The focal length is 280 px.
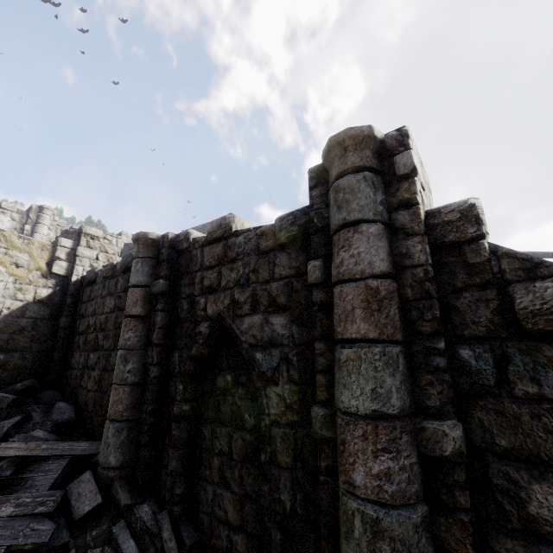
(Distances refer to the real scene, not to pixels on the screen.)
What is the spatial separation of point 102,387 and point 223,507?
4207 mm

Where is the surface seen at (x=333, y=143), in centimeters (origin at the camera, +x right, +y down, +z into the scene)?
(67, -156, 322)

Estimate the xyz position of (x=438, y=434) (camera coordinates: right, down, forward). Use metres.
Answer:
(1.33, 1.30, 2.28)

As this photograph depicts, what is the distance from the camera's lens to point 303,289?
3.73 m

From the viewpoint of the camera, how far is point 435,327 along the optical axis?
2.50 meters

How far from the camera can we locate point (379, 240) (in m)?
2.82

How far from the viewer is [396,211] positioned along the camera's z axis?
9.70 ft

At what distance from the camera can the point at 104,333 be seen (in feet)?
23.2

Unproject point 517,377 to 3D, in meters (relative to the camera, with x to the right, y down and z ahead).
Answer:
(1.99, 0.83, 2.29)

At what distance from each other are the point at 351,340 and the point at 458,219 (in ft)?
5.30

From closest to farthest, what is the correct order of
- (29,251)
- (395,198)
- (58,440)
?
(395,198) → (58,440) → (29,251)

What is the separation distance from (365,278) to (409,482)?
1.71 m

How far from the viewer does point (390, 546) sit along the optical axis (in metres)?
2.08

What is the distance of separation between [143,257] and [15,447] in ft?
13.4

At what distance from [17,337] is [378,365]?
9775 millimetres

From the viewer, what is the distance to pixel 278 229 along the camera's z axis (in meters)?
4.12

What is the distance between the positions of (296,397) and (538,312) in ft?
8.32

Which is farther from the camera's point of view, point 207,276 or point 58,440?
point 58,440

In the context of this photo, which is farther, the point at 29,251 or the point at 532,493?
the point at 29,251

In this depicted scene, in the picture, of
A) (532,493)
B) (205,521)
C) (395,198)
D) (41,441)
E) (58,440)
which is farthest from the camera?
(58,440)

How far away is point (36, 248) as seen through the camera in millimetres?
8453

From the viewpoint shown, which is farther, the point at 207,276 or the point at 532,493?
the point at 207,276

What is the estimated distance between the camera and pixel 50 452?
16.5 feet
